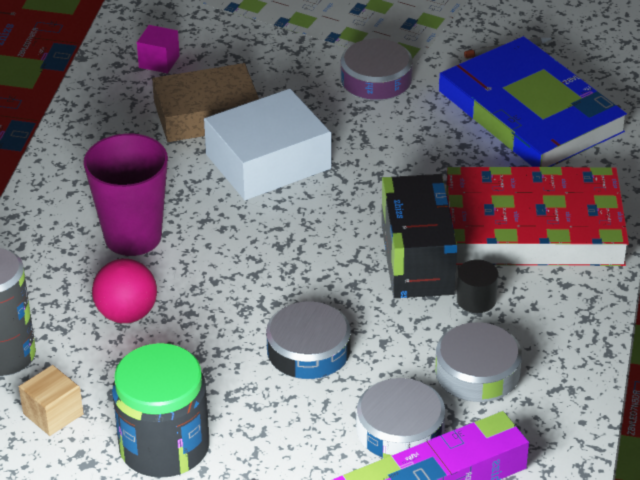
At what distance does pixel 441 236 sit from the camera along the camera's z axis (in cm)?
196.1

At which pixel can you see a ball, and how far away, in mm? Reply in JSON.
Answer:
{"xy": [124, 291], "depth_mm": 1924}

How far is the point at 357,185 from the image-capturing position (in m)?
2.132

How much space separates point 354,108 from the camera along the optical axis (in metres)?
2.238

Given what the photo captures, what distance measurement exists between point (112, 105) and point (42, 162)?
127 mm

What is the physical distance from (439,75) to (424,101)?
35 mm

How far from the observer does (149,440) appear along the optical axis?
177.0 centimetres

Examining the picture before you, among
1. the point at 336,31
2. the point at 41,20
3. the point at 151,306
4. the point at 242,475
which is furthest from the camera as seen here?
the point at 41,20

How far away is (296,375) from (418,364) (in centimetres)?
12.5

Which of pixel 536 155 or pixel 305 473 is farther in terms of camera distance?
pixel 536 155

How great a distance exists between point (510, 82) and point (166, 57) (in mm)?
410

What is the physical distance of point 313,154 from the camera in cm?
212.6

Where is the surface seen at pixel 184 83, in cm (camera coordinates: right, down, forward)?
(-15.8, -18.2, 221.6)

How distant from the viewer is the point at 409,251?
195.1cm

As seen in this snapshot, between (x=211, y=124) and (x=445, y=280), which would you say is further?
(x=211, y=124)

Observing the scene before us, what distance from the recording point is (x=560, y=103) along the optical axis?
219.8 cm

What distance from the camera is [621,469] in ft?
8.742

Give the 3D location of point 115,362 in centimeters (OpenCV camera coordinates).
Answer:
(-20.7, 12.4, 192.7)
